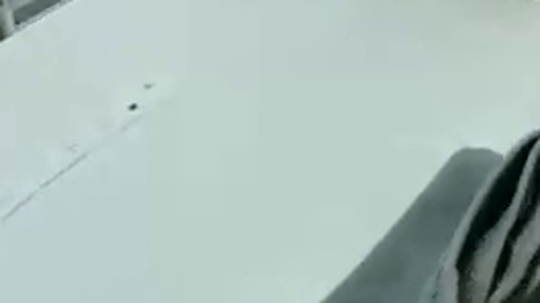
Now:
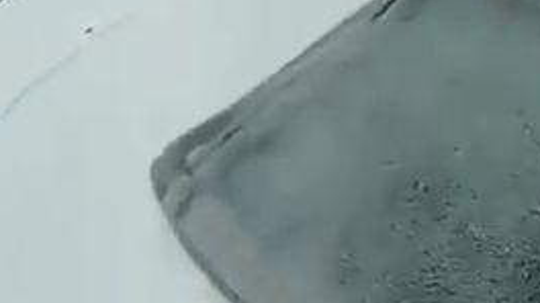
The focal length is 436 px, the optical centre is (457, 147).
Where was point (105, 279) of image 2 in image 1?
out of view
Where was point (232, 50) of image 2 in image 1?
[301, 168]
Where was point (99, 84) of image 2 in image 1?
[155, 180]
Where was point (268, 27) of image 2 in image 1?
[336, 145]
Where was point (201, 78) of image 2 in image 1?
[274, 200]
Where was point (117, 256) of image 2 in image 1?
out of view
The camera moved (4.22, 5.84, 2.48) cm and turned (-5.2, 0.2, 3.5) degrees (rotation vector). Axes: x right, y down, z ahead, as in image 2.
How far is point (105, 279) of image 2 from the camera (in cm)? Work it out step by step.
Match in image 1: out of view, so can't triangulate
Depth by eye ≈ 13.5 cm
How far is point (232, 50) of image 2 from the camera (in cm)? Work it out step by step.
Match in image 1: (301, 168)
Lens distortion: too large to triangulate
Depth by eye ≈ 25.1 cm
